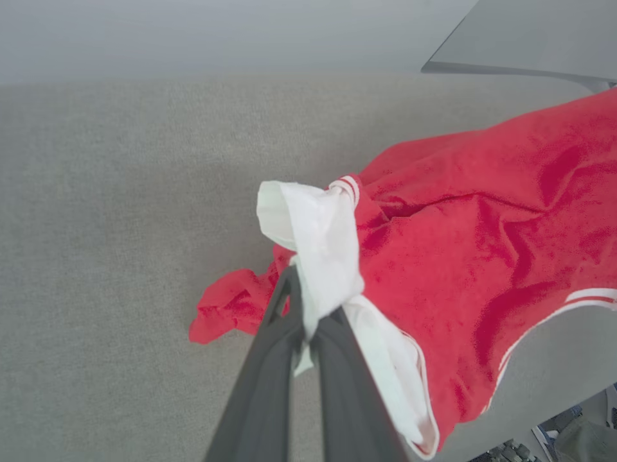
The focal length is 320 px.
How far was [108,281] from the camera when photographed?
29.0cm

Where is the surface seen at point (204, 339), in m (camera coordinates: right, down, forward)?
(-0.096, 0.101, 0.294)

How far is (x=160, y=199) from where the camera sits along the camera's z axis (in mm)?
317

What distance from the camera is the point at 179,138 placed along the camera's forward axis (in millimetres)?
338

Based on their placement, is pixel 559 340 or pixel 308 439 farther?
pixel 559 340

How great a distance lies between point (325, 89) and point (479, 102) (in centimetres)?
24.9

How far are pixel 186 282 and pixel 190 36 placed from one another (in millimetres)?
428

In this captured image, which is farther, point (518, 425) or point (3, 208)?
point (518, 425)

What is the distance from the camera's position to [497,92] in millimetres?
486

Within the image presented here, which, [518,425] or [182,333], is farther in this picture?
[518,425]

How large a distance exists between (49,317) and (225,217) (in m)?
0.178

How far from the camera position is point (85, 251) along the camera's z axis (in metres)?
0.290

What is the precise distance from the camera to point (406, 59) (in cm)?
70.1

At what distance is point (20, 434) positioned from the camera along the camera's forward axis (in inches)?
10.14

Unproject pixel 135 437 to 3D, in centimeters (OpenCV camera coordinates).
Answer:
(-15.4, 18.5, 27.8)

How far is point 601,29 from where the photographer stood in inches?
29.74

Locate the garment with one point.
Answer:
(509, 212)

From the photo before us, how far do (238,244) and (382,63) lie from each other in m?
0.581
